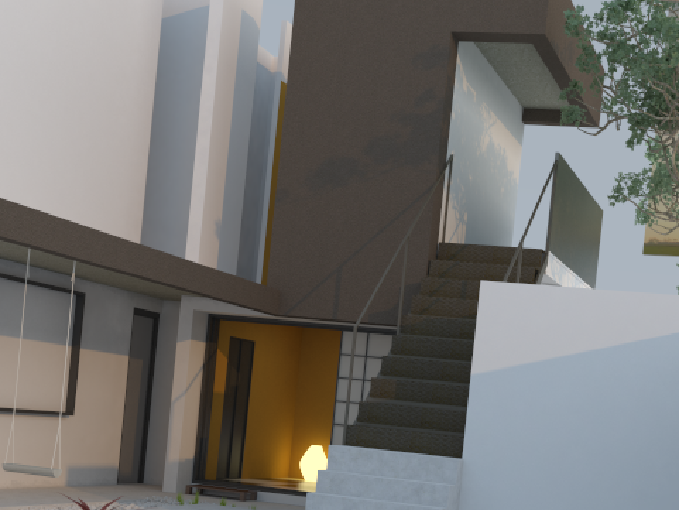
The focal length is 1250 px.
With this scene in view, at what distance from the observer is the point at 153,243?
15384 millimetres

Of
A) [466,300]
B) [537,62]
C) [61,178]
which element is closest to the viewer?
[466,300]

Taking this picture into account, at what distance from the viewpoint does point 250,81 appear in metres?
15.3

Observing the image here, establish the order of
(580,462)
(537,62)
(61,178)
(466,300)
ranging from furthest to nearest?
1. (537,62)
2. (61,178)
3. (466,300)
4. (580,462)

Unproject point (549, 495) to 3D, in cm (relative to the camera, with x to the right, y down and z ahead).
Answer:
(172, 196, 1004)

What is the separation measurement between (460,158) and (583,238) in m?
2.03

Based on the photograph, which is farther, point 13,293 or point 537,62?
point 537,62

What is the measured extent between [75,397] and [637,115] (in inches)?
252

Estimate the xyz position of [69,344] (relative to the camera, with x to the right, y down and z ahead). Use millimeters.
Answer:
(-2782, 945, 13384)

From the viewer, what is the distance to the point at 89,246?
1009cm

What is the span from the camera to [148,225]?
1544 cm

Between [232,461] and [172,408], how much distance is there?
1.52m

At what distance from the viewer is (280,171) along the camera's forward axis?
13.7 m

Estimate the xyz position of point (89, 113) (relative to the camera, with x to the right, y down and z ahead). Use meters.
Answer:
(-2.54, -1.41, 13.68)

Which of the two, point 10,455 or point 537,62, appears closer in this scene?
point 10,455

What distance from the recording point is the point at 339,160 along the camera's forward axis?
13.5 metres

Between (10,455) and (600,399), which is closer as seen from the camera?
(600,399)

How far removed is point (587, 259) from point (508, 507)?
578 cm

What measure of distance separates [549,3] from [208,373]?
18.1ft

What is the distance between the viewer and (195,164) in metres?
14.4

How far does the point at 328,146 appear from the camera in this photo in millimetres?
13548

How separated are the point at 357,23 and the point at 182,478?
527cm

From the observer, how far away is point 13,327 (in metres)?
12.5
